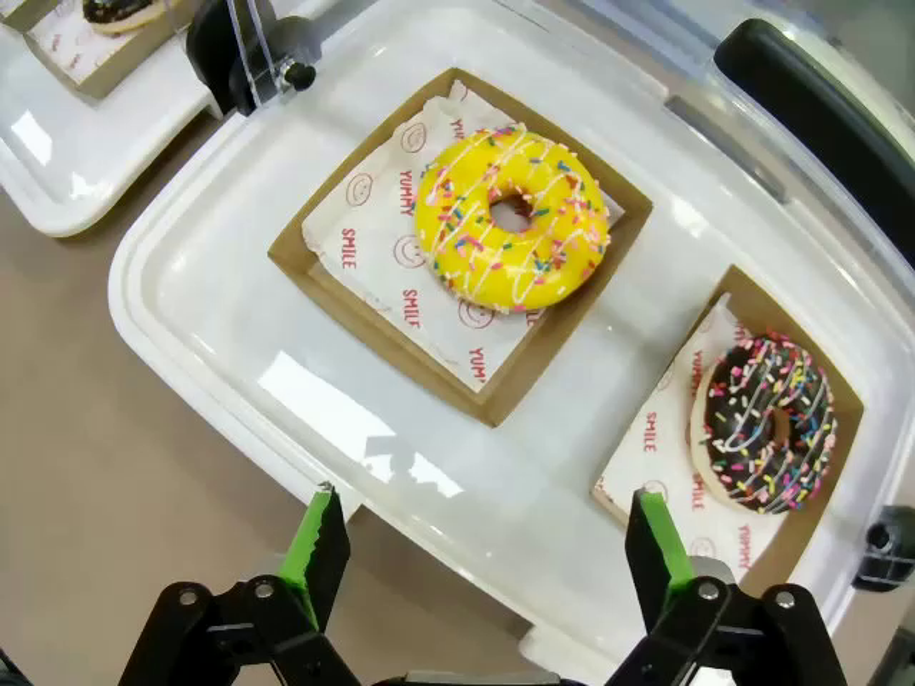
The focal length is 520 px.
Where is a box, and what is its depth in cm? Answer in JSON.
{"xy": [491, 406], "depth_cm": 24.2}
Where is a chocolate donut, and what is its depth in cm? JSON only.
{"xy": [764, 422], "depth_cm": 22.0}
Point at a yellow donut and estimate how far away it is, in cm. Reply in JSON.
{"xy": [501, 270], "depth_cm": 22.6}
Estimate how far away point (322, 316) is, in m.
0.245
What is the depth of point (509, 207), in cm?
24.7
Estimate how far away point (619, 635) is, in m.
0.232
